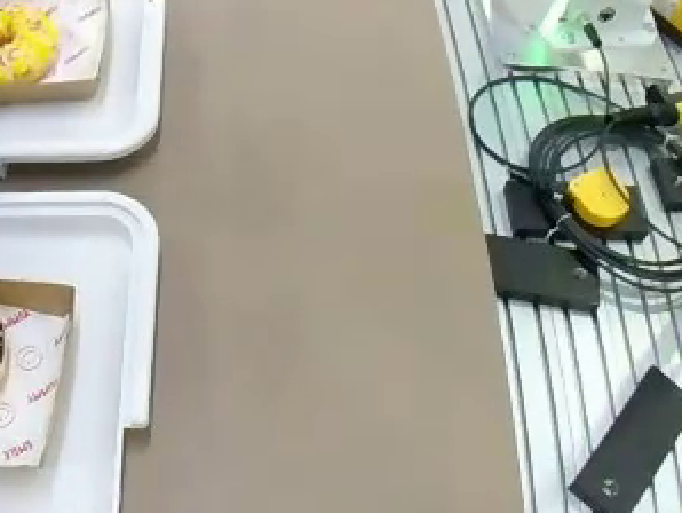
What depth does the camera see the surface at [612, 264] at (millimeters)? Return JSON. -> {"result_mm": 777}
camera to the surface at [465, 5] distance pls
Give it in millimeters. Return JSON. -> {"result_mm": 992}
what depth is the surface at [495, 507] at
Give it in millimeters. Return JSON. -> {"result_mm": 519}
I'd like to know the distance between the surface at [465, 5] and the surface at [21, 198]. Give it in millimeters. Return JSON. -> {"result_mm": 633}
